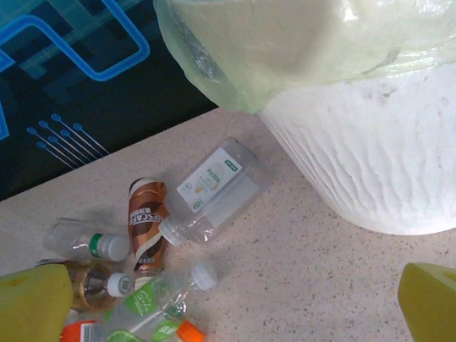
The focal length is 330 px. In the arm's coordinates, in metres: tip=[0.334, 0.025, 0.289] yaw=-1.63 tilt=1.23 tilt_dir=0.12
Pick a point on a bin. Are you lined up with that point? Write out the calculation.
Bin: at (380, 154)
Spot straight below the gripper: below the image
Offset right in the image ≈ 0.054 m
Offset up in the image ≈ 0.112 m
Image right, in the arm's axes = (cos(yaw), sin(yaw)) = (cos(-1.63), sin(-1.63)) = (-0.059, -0.998)
Image up, in the arm's axes = (-sin(yaw), cos(yaw)) = (0.998, -0.059)
Move = offset right · image right + offset up · image up = 0.054 · (-0.059, -0.998) + 0.112 · (0.998, -0.059) = (0.109, -0.061) m
Goal = tip + move = (0.334, 0.025) + (0.109, -0.061) = (0.443, -0.036) m
Distance to move = √(0.109² + (-0.061)²) = 0.125 m
Lined up (within 0.02 m)? 0.125 ≥ 0.02, so no
